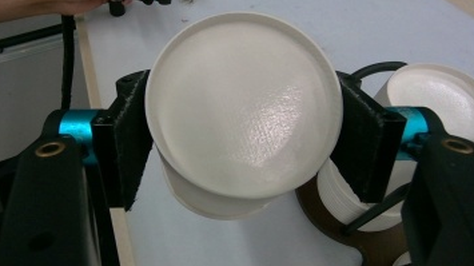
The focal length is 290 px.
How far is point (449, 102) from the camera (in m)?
0.151
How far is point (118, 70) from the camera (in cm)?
39.5
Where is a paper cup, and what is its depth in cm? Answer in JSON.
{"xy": [245, 96], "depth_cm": 9.7}
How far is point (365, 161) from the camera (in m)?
0.084
